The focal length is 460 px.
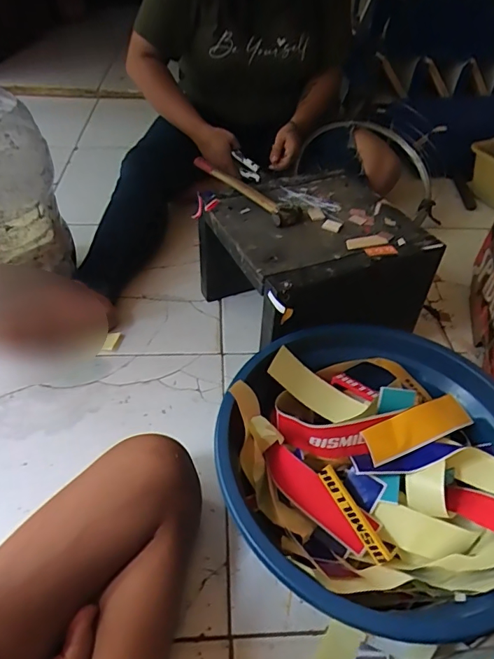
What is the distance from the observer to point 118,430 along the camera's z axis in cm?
65.9

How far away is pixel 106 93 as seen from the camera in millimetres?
1595

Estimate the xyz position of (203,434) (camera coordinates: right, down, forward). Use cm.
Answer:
(-6.0, 14.7, 64.9)

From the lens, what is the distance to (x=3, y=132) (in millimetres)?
626

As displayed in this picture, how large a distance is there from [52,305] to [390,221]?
56.3 centimetres

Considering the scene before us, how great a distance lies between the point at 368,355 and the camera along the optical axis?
621mm

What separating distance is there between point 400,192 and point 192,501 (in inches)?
33.31

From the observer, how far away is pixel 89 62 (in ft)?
4.750

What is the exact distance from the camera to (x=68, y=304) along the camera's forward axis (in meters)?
0.790

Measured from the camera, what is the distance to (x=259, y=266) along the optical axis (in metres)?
0.611

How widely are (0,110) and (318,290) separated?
24.16 inches

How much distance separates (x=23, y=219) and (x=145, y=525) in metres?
0.474

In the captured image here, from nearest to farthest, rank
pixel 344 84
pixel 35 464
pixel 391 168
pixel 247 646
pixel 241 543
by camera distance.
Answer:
pixel 247 646
pixel 241 543
pixel 35 464
pixel 391 168
pixel 344 84

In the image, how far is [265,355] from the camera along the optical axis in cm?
58.5

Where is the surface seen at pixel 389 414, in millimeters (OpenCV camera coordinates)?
(170, 101, 554)

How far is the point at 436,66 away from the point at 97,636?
141.9 cm

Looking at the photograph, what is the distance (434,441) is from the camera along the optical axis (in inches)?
21.49

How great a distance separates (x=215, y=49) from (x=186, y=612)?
3.361 ft

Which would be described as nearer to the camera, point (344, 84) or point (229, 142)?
point (229, 142)

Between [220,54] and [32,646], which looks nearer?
[32,646]

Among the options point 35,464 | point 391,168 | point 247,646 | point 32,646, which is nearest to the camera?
point 32,646

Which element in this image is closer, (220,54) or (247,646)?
(247,646)

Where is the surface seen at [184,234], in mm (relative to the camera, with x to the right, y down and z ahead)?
(-131, -199, 970)
